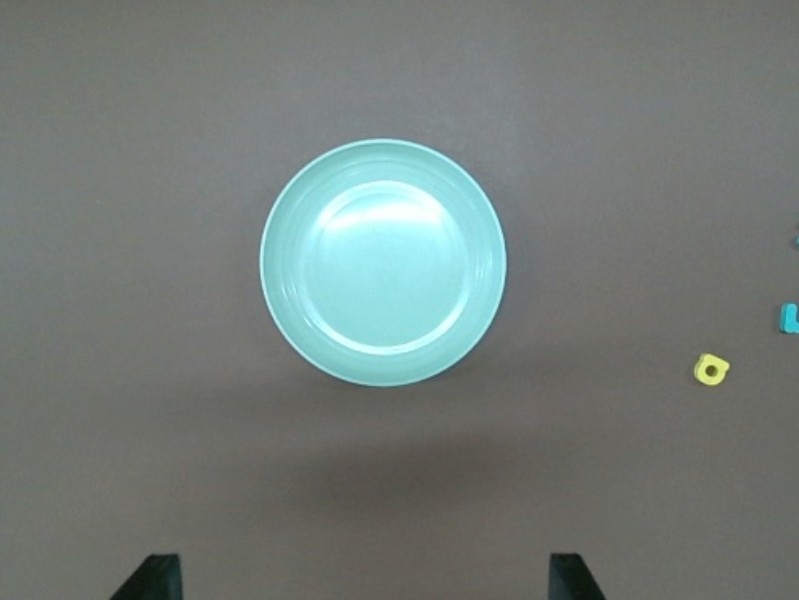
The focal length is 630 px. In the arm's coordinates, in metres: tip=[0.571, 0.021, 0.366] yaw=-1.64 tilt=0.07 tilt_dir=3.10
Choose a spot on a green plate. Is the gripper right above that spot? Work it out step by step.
Green plate: pixel (381, 259)
Going straight down, the gripper lands at: (394, 339)
Gap right in the image ≈ -0.009 m
Gap up in the image ≈ 0.067 m
Image right, in the arm's axes = (cos(yaw), sin(yaw)) = (cos(-1.64), sin(-1.64)) = (-0.069, -0.998)
Image up, in the arm's axes = (-sin(yaw), cos(yaw)) = (0.998, -0.069)
Move = gap right * image right + gap up * image up = -0.009 * (-0.069, -0.998) + 0.067 * (0.998, -0.069) = (0.067, 0.004) m
Target = tip + move = (0.571, 0.021) + (0.067, 0.004) = (0.638, 0.025) m
Length of the move = sqrt(0.067^2 + 0.004^2) = 0.067 m
Lined up (within 0.02 m)? 0.067 >= 0.02, so no
